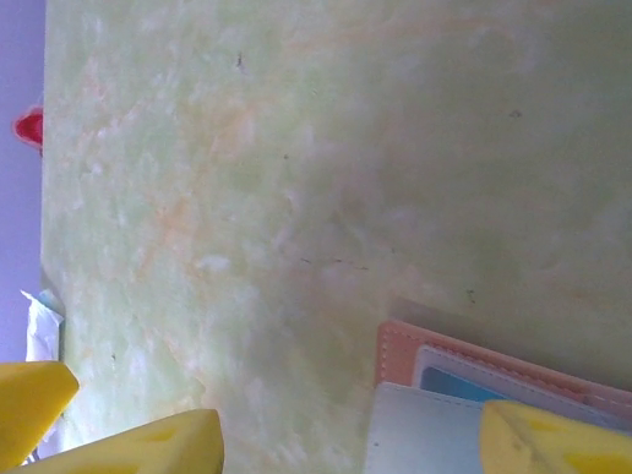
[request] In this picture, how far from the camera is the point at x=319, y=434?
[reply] 17.3 centimetres
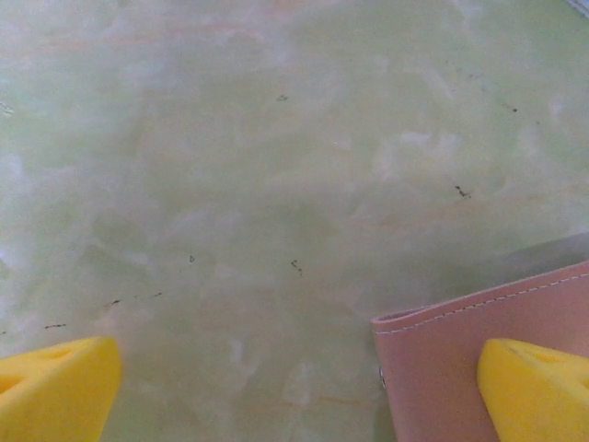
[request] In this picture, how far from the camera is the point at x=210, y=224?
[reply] 10.1 centimetres
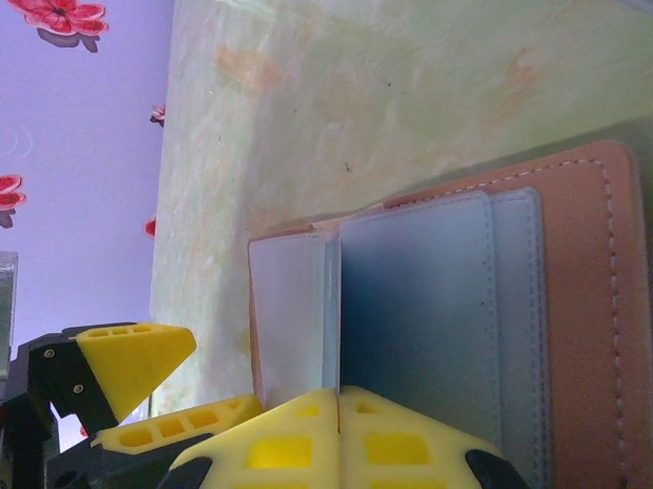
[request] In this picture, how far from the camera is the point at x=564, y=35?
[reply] 7.8 centimetres
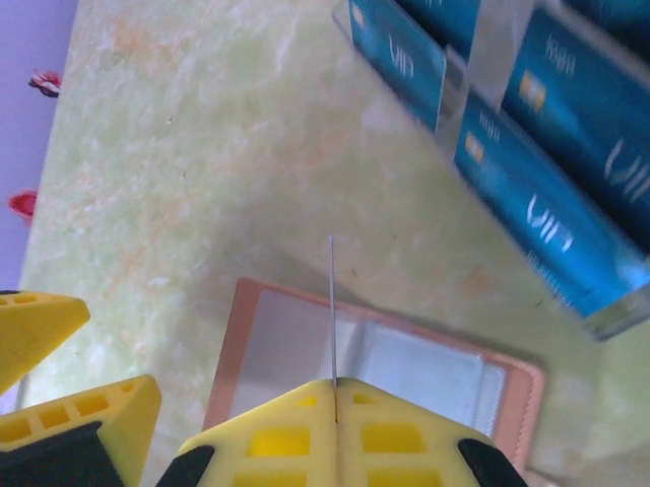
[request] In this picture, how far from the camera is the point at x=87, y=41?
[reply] 47.5 centimetres
